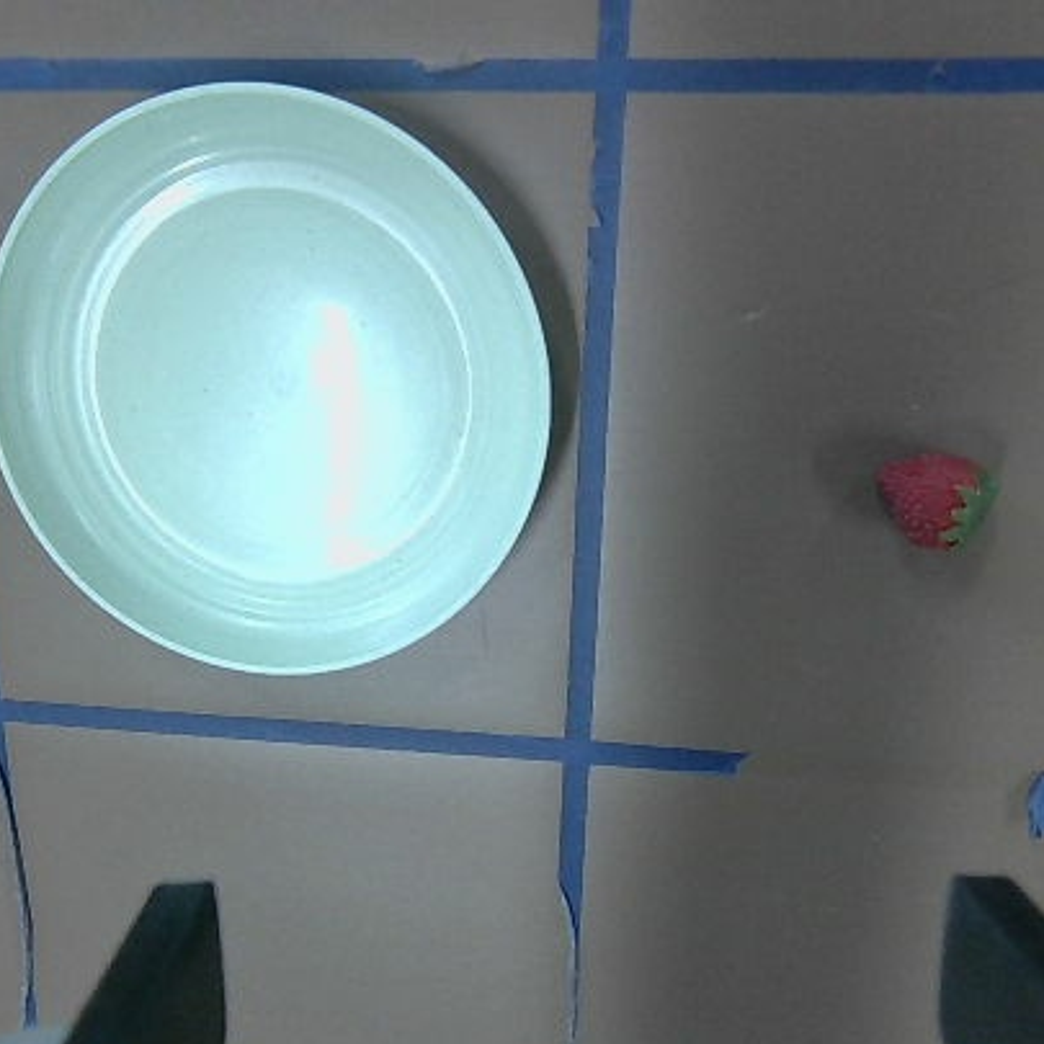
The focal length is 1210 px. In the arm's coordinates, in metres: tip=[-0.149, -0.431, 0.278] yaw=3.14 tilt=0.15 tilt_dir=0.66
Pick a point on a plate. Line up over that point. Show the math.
Plate: pixel (261, 349)
Where the gripper would land: (636, 491)
Error right in the picture ~ -0.128 m
Error up in the picture ~ 0.051 m
Picture right, in the arm's axes = (cos(yaw), sin(yaw)) = (cos(3.14), sin(3.14)) = (-1.000, 0.002)
Picture up, in the arm's axes = (-sin(yaw), cos(yaw)) = (-0.002, -1.000)
Move = error right * picture right + error up * picture up = -0.128 * (-1.000, 0.002) + 0.051 * (-0.002, -1.000) = (0.128, -0.051) m
Target = tip + move = (-0.149, -0.431) + (0.128, -0.051) = (-0.021, -0.482) m
Distance to move = sqrt(0.128**2 + (-0.051)**2) = 0.138 m
Lined up already (within 0.02 m)? 0.138 >= 0.02, so no
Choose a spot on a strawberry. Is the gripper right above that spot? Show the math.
Strawberry: pixel (939, 496)
Where the gripper would land: (636, 491)
Error right in the picture ~ 0.096 m
Error up in the picture ~ 0.005 m
Picture right, in the arm's axes = (cos(yaw), sin(yaw)) = (cos(3.14), sin(3.14)) = (-1.000, 0.002)
Picture up, in the arm's axes = (-sin(yaw), cos(yaw)) = (-0.002, -1.000)
Move = error right * picture right + error up * picture up = 0.096 * (-1.000, 0.002) + 0.005 * (-0.002, -1.000) = (-0.096, -0.005) m
Target = tip + move = (-0.149, -0.431) + (-0.096, -0.005) = (-0.245, -0.436) m
Distance to move = sqrt((-0.096)**2 + (-0.005)**2) = 0.096 m
Lined up (within 0.02 m)? 0.096 >= 0.02, so no
